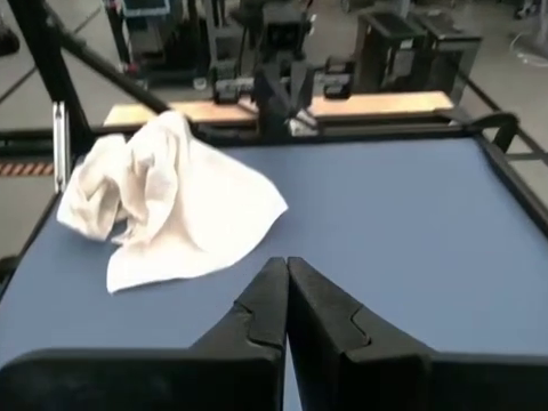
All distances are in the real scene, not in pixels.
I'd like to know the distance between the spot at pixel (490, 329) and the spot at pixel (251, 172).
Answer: Approx. 35.3 centimeters.
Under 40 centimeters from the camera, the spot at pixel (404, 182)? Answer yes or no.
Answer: No.
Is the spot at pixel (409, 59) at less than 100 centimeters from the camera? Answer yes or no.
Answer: No.
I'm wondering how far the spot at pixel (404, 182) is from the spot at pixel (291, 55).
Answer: Approx. 27.8 centimeters.
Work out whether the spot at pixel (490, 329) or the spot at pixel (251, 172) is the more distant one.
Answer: The spot at pixel (251, 172).
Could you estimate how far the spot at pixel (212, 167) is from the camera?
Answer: Approx. 55.0 centimeters.
